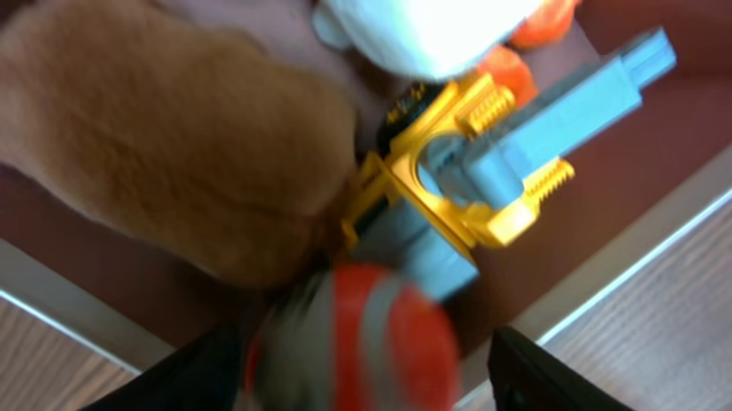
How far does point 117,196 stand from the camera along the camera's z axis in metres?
0.092

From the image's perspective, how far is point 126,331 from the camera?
104 mm

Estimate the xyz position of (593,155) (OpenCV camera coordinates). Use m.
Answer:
(0.090, -0.020, 0.148)

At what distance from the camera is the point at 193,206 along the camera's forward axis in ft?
0.315

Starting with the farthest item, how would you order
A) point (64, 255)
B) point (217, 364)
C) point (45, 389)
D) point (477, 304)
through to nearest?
point (45, 389), point (477, 304), point (64, 255), point (217, 364)

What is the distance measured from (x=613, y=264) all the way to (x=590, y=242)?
1.2cm

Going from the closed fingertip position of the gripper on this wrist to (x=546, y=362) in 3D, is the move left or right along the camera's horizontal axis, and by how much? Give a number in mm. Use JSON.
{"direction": "right", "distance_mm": 35}

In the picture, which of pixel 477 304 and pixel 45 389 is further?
pixel 45 389

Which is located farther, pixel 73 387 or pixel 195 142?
pixel 73 387

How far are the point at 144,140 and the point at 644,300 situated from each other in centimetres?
27.3

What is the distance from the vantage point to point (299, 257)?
0.372ft

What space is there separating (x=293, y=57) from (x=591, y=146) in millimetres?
131

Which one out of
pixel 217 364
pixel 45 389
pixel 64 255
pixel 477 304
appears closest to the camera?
pixel 217 364

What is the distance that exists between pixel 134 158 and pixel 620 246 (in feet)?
0.462

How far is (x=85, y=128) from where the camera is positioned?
88mm

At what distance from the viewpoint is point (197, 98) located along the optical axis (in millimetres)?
97

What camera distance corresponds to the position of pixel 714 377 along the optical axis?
25.5cm

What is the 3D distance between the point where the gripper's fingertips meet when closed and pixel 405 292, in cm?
1.6

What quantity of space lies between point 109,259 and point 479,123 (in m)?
0.127

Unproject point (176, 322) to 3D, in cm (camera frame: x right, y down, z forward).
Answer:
(-6.1, 3.7, 11.7)

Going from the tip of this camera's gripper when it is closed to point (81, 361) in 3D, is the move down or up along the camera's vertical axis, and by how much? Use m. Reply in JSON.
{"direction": "down", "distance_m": 0.053}

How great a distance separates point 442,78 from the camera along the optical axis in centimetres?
11.3

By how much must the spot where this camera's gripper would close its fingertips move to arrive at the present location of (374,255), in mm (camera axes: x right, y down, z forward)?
(3, -18, 27)

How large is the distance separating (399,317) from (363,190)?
0.054 m

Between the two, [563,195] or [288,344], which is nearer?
[288,344]

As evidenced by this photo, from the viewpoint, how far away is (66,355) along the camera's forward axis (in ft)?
0.668

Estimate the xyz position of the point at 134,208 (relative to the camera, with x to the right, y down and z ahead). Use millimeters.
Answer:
(-60, 0, 94)
